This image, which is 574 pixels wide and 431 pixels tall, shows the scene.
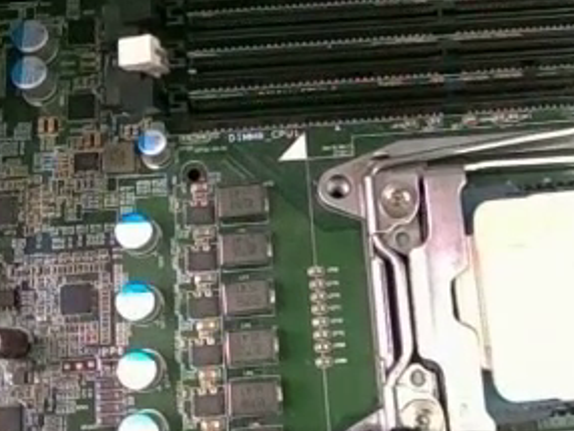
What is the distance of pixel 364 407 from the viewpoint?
0.170m

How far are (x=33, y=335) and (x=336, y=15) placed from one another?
0.324ft

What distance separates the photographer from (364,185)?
0.178 metres

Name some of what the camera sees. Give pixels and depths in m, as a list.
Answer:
- green motherboard (69, 273): 0.177 m
- cpu (572, 285): 0.167 m

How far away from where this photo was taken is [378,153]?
0.181 meters

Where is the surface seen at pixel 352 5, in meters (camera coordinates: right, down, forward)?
(0.016, -0.050, 0.188)

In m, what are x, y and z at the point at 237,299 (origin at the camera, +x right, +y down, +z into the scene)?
(-0.010, 0.017, 0.169)

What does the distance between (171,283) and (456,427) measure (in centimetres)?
6.7

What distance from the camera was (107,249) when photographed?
6.99 inches

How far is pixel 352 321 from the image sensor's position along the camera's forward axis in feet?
0.570

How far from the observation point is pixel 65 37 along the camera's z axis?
7.43 inches

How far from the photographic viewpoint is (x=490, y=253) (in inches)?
6.65

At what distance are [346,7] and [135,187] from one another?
0.065 meters

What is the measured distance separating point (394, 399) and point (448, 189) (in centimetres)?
4.6

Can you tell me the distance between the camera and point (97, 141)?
183 mm
